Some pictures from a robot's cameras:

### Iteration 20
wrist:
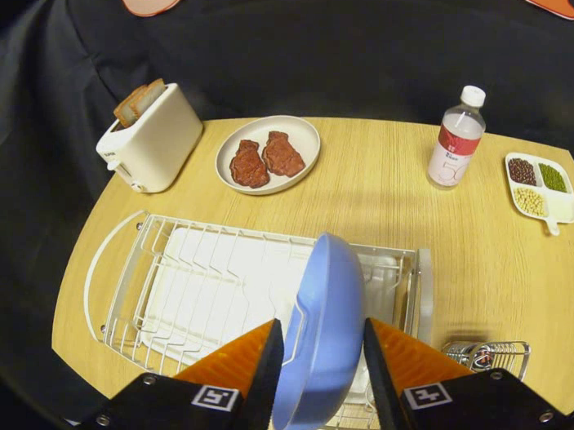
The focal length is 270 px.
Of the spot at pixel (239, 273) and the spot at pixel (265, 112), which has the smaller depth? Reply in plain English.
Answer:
The spot at pixel (239, 273).

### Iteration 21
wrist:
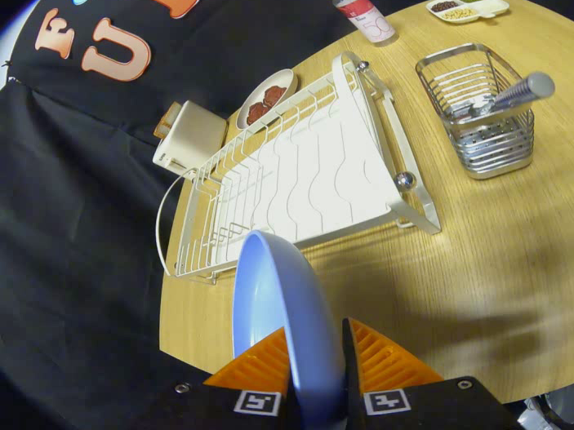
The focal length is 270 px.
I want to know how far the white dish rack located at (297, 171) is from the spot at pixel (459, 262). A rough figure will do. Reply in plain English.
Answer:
About 273 mm, straight-line.
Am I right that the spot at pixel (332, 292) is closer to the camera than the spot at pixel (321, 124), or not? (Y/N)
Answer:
Y.

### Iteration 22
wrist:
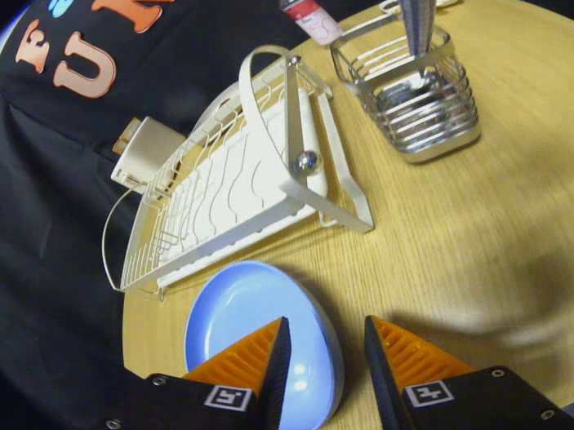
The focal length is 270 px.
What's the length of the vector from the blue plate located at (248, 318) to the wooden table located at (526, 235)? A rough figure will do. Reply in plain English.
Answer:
It's about 235 mm.

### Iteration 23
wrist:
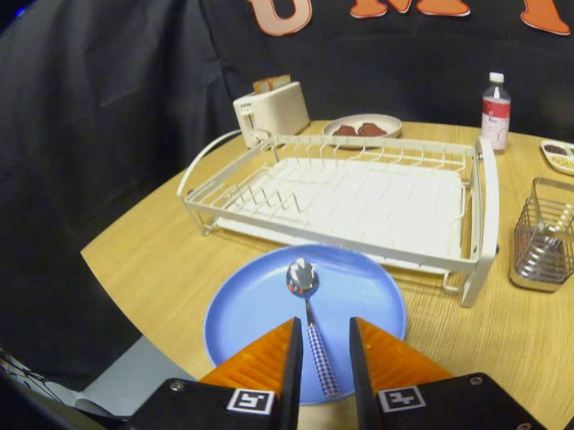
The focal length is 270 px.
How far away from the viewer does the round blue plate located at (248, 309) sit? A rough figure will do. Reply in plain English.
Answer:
Looks like 266 mm.
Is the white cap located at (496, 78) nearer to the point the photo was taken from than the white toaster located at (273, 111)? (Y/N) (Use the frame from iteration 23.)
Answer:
Y.
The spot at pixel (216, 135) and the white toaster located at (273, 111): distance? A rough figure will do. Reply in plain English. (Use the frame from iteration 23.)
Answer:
Looks like 574 mm.
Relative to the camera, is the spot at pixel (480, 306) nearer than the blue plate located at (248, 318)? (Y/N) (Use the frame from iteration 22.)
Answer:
Y.
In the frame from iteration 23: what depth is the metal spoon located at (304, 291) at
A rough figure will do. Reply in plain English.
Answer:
Its depth is about 259 mm.
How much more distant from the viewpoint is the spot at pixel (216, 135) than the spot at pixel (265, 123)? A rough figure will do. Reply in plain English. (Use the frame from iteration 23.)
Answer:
479 mm, approximately.
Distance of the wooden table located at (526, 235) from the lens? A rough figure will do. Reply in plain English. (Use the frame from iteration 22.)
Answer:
I'd estimate 106 mm.
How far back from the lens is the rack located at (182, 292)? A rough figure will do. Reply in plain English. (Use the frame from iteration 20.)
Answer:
The camera is 367 mm from the rack located at (182, 292).
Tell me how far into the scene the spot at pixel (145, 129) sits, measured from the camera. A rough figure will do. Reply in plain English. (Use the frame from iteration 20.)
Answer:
Close to 406 mm.
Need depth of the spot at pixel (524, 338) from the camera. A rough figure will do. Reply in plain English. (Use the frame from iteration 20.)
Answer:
Approximately 209 mm.
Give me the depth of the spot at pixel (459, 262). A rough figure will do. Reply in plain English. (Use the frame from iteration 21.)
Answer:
Somewhere near 185 mm.
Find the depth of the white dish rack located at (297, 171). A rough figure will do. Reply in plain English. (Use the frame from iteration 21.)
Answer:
I'd say 394 mm.
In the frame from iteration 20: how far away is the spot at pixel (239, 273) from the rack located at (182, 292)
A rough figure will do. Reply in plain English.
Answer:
It's about 100 mm.
